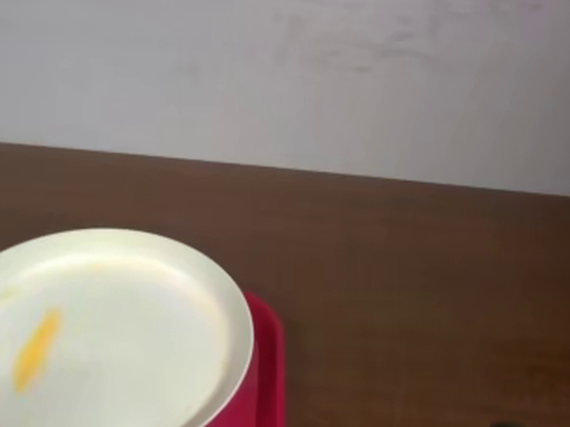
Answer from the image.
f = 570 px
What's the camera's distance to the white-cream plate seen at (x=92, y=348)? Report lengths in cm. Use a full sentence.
The range from the camera to the white-cream plate seen at (x=92, y=348) is 32 cm.
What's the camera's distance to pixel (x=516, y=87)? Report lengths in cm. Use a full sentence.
The range from the camera to pixel (x=516, y=87) is 57 cm.
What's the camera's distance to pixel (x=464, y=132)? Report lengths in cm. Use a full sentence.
The range from the camera to pixel (x=464, y=132) is 60 cm.
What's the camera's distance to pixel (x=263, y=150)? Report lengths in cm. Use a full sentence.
The range from the camera to pixel (x=263, y=150) is 61 cm.
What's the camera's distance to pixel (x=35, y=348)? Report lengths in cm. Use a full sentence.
The range from the camera to pixel (x=35, y=348) is 31 cm.
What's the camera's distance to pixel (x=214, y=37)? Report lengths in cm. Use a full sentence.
The range from the camera to pixel (x=214, y=37) is 55 cm.
